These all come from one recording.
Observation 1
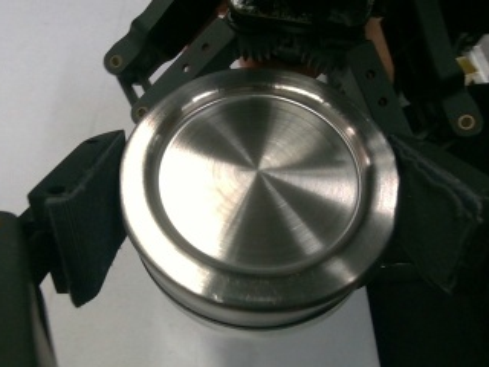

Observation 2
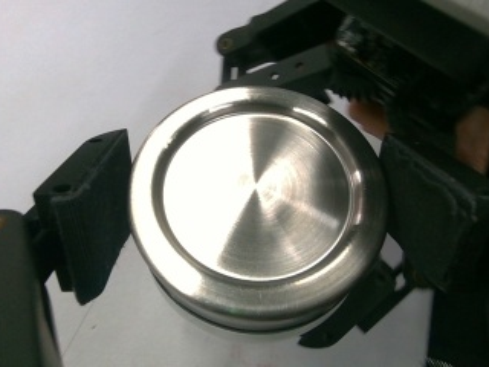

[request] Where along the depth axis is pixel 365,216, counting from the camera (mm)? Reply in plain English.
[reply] It's 84 millimetres away.
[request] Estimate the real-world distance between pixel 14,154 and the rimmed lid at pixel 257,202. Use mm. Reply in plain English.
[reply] Best guess: 257 millimetres.
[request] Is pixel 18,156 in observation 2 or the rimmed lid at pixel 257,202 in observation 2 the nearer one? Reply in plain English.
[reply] Pretty sure it's the rimmed lid at pixel 257,202 in observation 2.
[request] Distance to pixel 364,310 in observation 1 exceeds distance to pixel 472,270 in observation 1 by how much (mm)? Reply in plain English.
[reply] My estimate is 137 millimetres.
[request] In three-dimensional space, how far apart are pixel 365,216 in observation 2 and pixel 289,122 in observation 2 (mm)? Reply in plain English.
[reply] That's roughly 32 millimetres.
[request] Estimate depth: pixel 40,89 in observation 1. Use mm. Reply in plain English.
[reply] Approximately 280 millimetres.
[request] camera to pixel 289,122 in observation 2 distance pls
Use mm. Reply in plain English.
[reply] 94 millimetres or so.
